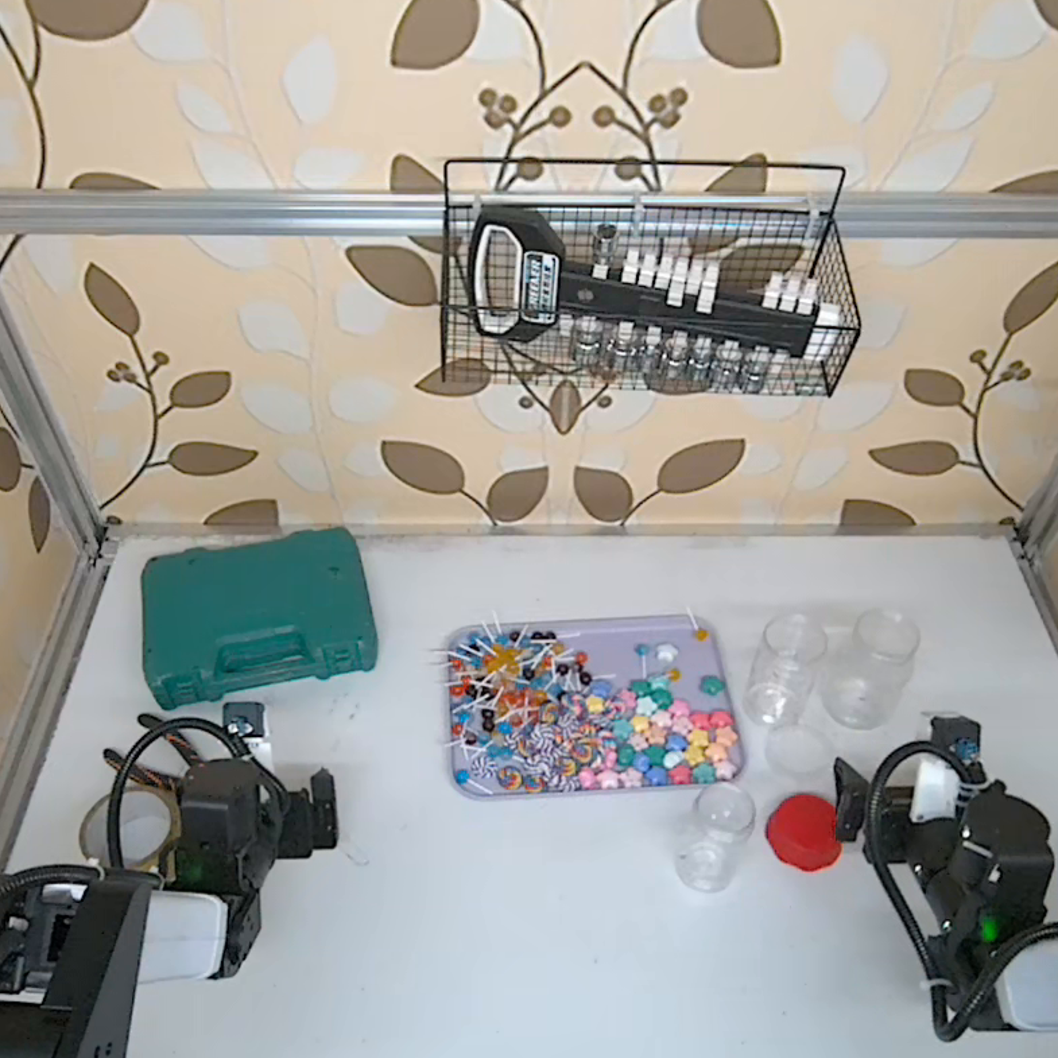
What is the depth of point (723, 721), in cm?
103.7
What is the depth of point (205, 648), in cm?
106.2
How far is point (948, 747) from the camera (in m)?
0.787
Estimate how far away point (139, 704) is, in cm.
105.0
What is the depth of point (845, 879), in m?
0.949
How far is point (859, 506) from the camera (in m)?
1.231
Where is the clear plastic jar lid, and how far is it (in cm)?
(794, 752), 104.0 cm
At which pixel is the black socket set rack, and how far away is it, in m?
(520, 281), 0.873 m
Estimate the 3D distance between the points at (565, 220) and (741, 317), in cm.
20.7
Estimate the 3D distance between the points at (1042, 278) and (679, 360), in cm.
41.0
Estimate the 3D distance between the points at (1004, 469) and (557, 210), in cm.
64.2
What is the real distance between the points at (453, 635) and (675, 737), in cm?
27.3
